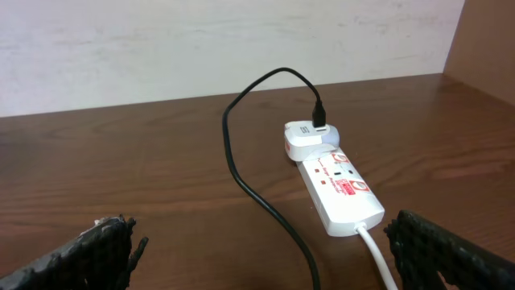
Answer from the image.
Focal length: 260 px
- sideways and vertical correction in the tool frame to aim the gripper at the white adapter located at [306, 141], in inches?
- 2.5 in right, 2.5 in down
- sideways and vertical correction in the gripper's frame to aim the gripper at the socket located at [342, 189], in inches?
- 3.8 in right, 3.7 in down
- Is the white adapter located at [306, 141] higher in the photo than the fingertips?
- yes
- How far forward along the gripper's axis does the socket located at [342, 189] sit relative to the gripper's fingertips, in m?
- about 0.171 m
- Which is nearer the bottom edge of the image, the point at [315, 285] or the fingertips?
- the point at [315, 285]
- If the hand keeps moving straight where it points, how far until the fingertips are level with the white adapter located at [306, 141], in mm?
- about 229 mm
